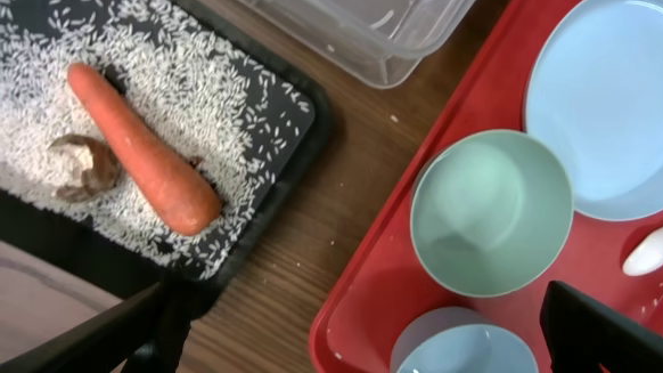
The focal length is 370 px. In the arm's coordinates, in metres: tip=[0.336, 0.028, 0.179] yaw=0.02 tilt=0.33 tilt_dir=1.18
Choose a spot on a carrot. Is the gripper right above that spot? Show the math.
Carrot: at (178, 192)
Spot straight below the gripper: (329, 175)
Gap right in the image: about -0.097 m
Gap up in the image: about -0.003 m
Image right, in the arm's axes = (cos(yaw), sin(yaw)) = (cos(0.02), sin(0.02)) = (1.000, 0.020)
Image up, in the arm's axes = (-sin(yaw), cos(yaw)) = (-0.020, 1.000)
Move = gap right * image right + gap up * image up = -0.097 * (1.000, 0.020) + (-0.003) * (-0.020, 1.000) = (-0.097, -0.005) m
Target = tip + move = (0.336, 0.028) + (-0.097, -0.005) = (0.239, 0.023) m
Length of the move = sqrt((-0.097)^2 + (-0.005)^2) = 0.097 m
Lined up (within 0.02 m)? 0.097 >= 0.02, so no
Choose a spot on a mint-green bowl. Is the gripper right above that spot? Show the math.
Mint-green bowl: at (492, 201)
Spot straight below the gripper: (329, 175)
Gap right in the image: about 0.131 m
Gap up in the image: about -0.022 m
Image right, in the arm's axes = (cos(yaw), sin(yaw)) = (cos(0.02), sin(0.02)) = (1.000, 0.020)
Image up, in the arm's axes = (-sin(yaw), cos(yaw)) = (-0.020, 1.000)
Move = gap right * image right + gap up * image up = 0.131 * (1.000, 0.020) + (-0.022) * (-0.020, 1.000) = (0.131, -0.019) m
Target = tip + move = (0.336, 0.028) + (0.131, -0.019) = (0.467, 0.009) m
Length of the move = sqrt(0.131^2 + (-0.019)^2) = 0.132 m
Lined up (within 0.02 m)? 0.132 >= 0.02, so no
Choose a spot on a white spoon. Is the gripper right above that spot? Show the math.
White spoon: at (649, 257)
Spot straight below the gripper: (329, 175)
Gap right in the image: about 0.283 m
Gap up in the image: about -0.076 m
Image right, in the arm's axes = (cos(yaw), sin(yaw)) = (cos(0.02), sin(0.02)) = (1.000, 0.020)
Image up, in the arm's axes = (-sin(yaw), cos(yaw)) = (-0.020, 1.000)
Move = gap right * image right + gap up * image up = 0.283 * (1.000, 0.020) + (-0.076) * (-0.020, 1.000) = (0.285, -0.070) m
Target = tip + move = (0.336, 0.028) + (0.285, -0.070) = (0.621, -0.042) m
Length of the move = sqrt(0.285^2 + (-0.070)^2) = 0.293 m
Lined up (within 0.02 m)? 0.293 >= 0.02, so no
